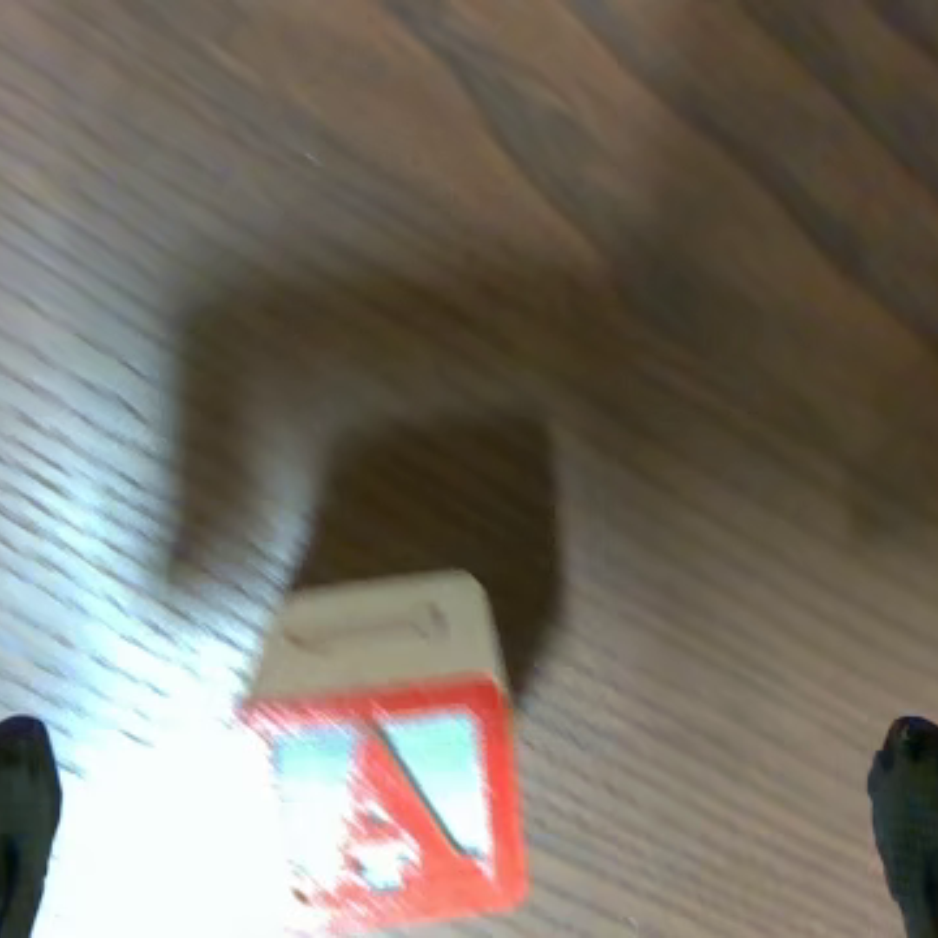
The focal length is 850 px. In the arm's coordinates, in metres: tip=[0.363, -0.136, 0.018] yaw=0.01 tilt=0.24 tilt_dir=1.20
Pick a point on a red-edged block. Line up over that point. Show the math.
Red-edged block: pixel (394, 780)
Spot straight below the gripper: (448, 770)
Gap right in the picture ≈ -0.006 m
Gap up in the picture ≈ 0.000 m
Picture right, in the arm's axes = (cos(yaw), sin(yaw)) = (cos(0.01), sin(0.01)) = (1.000, 0.010)
Picture up, in the arm's axes = (-sin(yaw), cos(yaw)) = (-0.010, 1.000)
Move = gap right · picture right + gap up · picture up = -0.006 · (1.000, 0.010) + 0.000 · (-0.010, 1.000) = (-0.006, 0.000) m
Goal = tip + move = (0.363, -0.136) + (-0.006, 0.000) = (0.357, -0.136) m
Distance to move = √((-0.006)² + 0.000²) = 0.006 m
Lined up before the move (within 0.02 m)? 0.006 < 0.02, so yes
